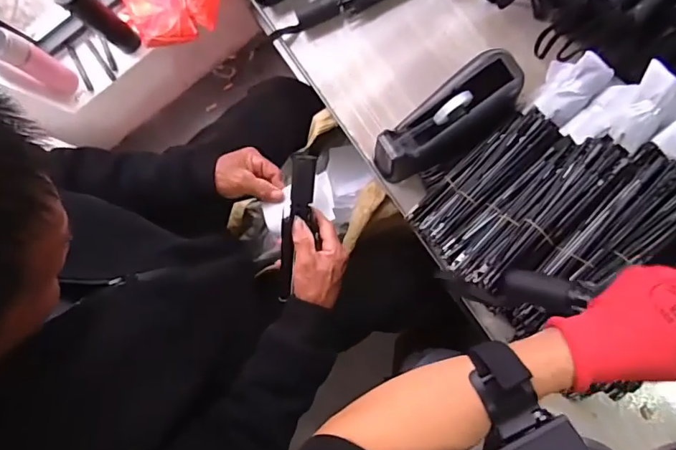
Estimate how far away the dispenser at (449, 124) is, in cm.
58.1
